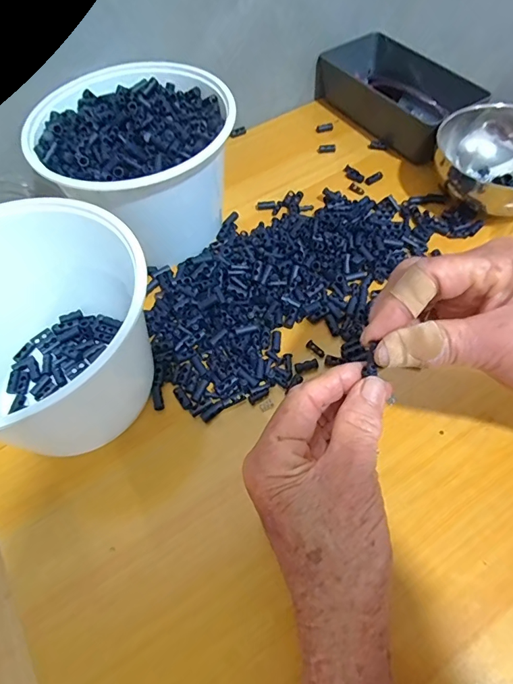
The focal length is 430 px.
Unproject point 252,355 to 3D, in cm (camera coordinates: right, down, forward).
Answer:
(-0.3, 1.1, 34.5)

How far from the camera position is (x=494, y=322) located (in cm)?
20.6

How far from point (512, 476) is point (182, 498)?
0.743 feet

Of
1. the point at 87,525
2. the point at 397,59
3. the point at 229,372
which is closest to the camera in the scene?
the point at 87,525

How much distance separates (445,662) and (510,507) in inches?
4.00

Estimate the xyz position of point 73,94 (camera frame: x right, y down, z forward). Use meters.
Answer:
(-0.161, -0.218, 0.381)

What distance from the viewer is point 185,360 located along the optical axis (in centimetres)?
34.7

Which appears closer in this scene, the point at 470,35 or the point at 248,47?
the point at 248,47

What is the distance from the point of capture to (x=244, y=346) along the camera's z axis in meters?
0.348

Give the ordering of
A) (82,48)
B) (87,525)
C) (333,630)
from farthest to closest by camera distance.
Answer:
(82,48) > (87,525) > (333,630)

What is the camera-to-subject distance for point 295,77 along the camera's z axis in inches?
20.04

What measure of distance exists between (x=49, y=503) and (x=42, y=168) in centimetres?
24.2

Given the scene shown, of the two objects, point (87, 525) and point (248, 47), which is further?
point (248, 47)

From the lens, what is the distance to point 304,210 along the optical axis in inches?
17.26

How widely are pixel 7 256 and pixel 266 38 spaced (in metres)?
0.346

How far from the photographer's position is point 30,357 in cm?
35.7

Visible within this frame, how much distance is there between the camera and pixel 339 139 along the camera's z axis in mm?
493

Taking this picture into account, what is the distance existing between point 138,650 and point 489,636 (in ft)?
0.664

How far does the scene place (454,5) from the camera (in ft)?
1.773

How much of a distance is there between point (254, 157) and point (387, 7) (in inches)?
9.41

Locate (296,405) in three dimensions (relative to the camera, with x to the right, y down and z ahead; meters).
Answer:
(0.021, 0.032, 0.221)

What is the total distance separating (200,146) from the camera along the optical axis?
0.343m

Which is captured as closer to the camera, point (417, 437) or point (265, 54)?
point (417, 437)
